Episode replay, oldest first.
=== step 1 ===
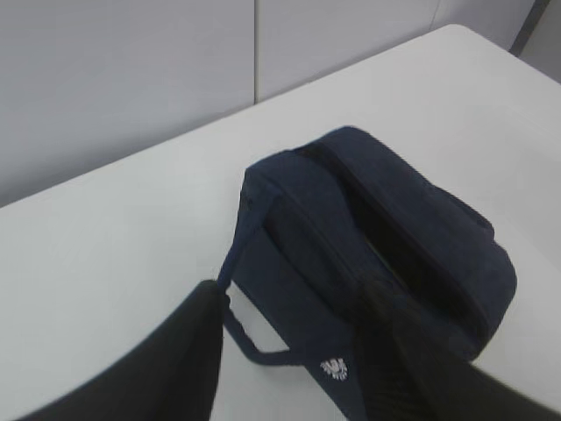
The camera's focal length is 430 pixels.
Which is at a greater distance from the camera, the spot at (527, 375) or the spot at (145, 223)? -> the spot at (145, 223)
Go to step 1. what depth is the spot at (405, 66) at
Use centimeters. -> around 74.6 cm
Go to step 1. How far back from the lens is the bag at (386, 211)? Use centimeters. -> around 33.8 cm
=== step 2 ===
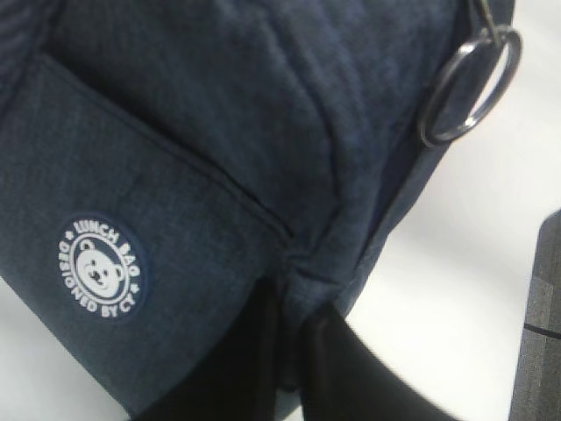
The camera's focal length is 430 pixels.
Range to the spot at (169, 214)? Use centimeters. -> around 12.6 cm
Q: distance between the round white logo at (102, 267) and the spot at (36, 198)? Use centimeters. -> around 3.5 cm
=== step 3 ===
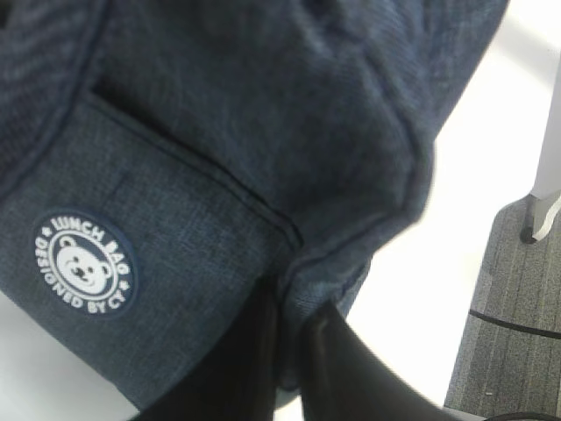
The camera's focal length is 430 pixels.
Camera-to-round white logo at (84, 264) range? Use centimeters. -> around 13.3 cm
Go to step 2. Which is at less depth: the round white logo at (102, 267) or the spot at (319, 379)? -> the spot at (319, 379)
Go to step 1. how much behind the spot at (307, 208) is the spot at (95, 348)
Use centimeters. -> around 11.2 cm
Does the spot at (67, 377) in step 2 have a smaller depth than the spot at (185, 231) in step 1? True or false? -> true
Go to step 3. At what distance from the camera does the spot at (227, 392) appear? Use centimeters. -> around 6.8 cm
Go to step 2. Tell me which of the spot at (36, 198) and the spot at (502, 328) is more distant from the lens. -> the spot at (502, 328)
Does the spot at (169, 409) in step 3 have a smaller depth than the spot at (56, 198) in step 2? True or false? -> true
